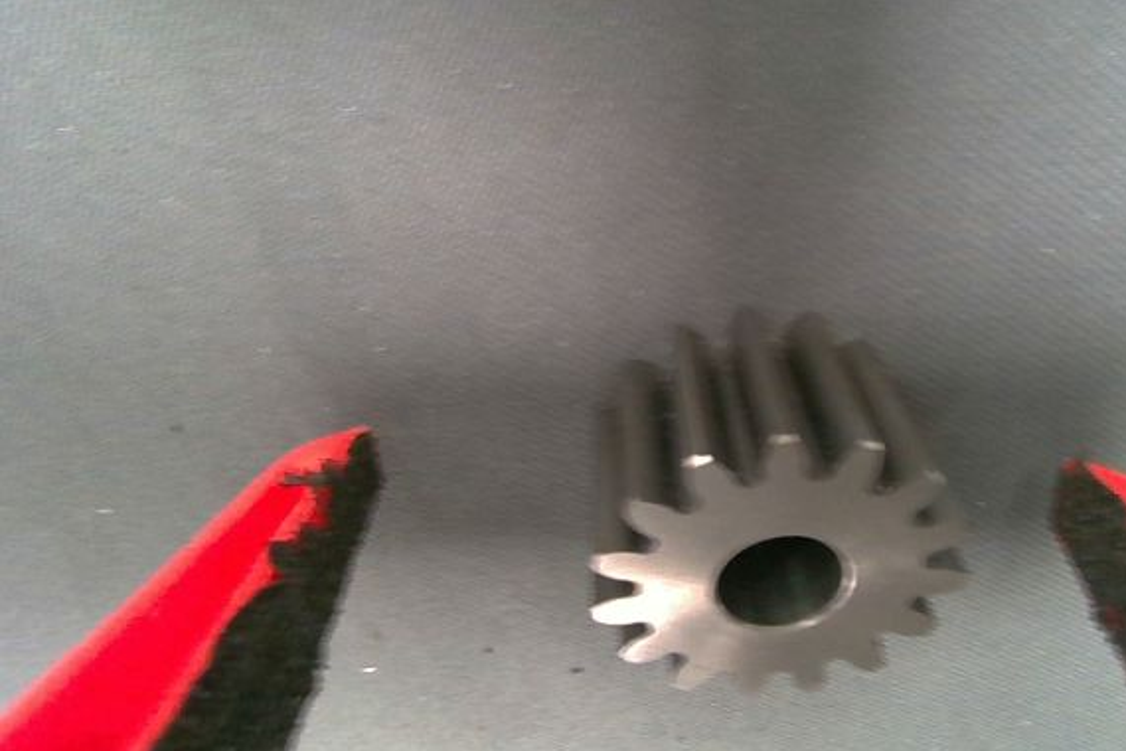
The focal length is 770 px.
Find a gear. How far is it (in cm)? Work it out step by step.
Pixel: (783, 528)
Endpoints: (603, 500), (947, 500)
Apparent size = 947 − 603 = 344 px
True size ≈ 3.8 cm
Distance from the camera = focal length × true size ÷ apparent size = 770 × 3.8 ÷ 344 = 8.5 cm
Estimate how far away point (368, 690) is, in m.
0.135
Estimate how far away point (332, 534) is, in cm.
8.4
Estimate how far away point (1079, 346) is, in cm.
10.4
